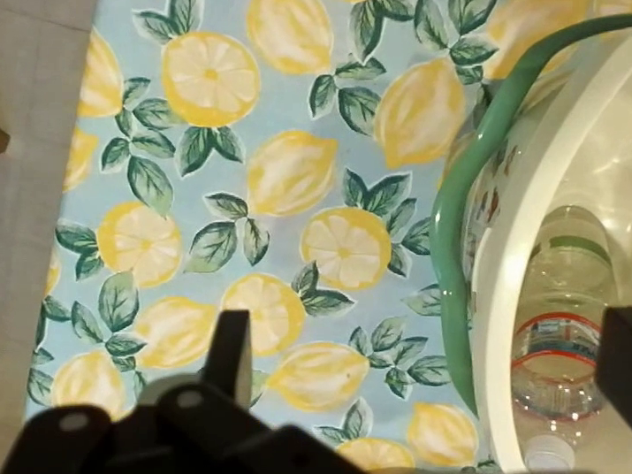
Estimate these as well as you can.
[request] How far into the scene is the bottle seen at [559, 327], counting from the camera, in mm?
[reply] Measured from the camera, the bottle seen at [559, 327] is 435 mm away.
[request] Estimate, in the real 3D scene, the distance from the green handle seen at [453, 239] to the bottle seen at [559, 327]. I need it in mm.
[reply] The segment joining the green handle seen at [453, 239] and the bottle seen at [559, 327] has a length of 100 mm.
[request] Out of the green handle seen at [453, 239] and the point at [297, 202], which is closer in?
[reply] Depth-wise, of the green handle seen at [453, 239] and the point at [297, 202], the nearer is the green handle seen at [453, 239].
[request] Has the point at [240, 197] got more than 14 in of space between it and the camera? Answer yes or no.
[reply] Yes
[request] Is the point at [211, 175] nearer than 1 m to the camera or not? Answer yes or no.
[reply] Yes
